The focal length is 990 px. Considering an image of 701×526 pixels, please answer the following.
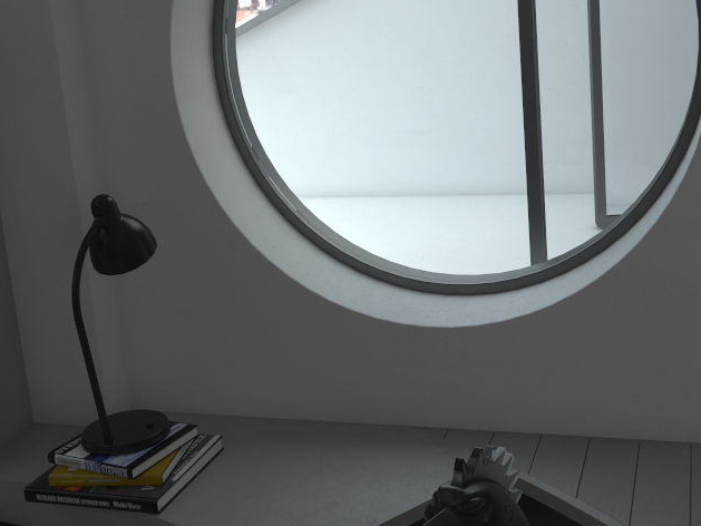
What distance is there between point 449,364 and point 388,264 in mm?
17692

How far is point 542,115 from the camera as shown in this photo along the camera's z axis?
39.0m

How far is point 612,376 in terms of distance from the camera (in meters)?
2.62

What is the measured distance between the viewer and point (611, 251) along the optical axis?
2712mm

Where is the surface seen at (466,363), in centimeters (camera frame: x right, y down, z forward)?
(32, 28, 275)

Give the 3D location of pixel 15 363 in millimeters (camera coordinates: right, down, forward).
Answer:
(-1011, 301, 3050)

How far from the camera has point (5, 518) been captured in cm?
281

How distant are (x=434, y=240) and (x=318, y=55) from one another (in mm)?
5158

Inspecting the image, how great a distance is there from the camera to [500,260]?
21.5 m

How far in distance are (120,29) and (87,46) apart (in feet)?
0.41

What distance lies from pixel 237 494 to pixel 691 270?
128cm

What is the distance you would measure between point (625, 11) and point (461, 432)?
47.3 meters

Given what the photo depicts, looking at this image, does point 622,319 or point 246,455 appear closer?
point 622,319

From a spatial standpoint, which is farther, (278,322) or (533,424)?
(278,322)

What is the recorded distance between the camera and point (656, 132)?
154ft

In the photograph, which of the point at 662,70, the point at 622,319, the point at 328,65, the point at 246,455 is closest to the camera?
the point at 622,319

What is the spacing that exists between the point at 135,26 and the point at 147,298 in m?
0.82

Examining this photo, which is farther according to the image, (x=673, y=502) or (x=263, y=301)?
(x=263, y=301)

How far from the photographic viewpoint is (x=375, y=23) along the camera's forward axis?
22665mm

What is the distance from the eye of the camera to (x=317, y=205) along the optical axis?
23.1 m

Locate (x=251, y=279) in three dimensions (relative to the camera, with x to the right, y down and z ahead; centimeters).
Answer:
(-29, 5, 290)

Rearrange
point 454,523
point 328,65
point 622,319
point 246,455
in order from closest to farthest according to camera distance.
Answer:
point 454,523
point 622,319
point 246,455
point 328,65

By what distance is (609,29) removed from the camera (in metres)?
46.8
